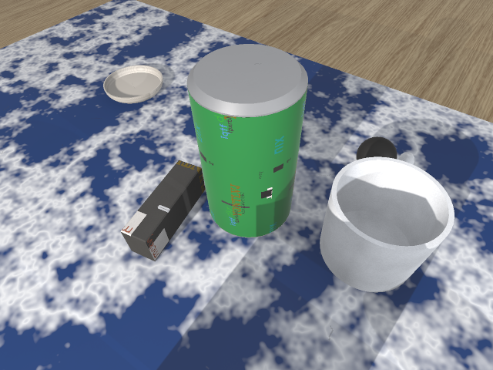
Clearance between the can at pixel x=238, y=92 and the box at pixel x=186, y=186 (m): 0.008 m
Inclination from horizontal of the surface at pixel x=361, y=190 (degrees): 88 degrees
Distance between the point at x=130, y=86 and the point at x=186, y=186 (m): 0.193 m
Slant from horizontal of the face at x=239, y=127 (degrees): 90 degrees
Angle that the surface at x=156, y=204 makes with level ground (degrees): 0 degrees
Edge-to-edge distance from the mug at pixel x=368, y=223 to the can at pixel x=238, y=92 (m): 0.026 m
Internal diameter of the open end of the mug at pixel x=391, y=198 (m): 0.064 m
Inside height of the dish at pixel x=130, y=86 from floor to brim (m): 0.008 m
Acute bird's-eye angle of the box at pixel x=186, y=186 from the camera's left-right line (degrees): 65 degrees
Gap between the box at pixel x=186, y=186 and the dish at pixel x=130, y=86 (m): 0.127 m
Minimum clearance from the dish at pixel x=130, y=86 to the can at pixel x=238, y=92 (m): 0.146 m
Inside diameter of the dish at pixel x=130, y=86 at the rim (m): 0.063 m
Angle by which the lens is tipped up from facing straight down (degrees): 40 degrees
